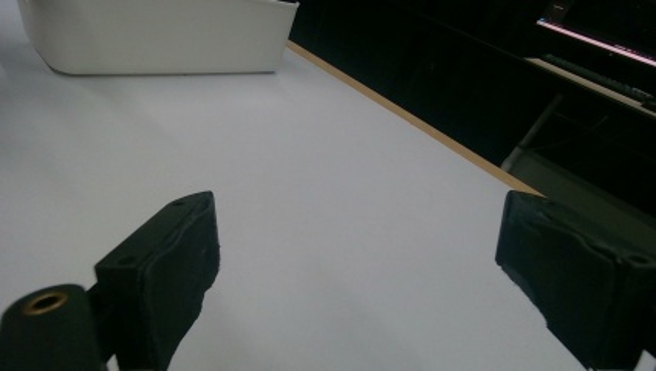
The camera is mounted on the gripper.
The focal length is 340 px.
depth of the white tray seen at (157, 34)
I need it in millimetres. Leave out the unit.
330
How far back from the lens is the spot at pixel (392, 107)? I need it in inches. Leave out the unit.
23.1
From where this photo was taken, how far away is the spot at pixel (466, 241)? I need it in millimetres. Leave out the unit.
297
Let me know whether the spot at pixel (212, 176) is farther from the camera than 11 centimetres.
yes
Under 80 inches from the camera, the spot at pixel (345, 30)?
yes
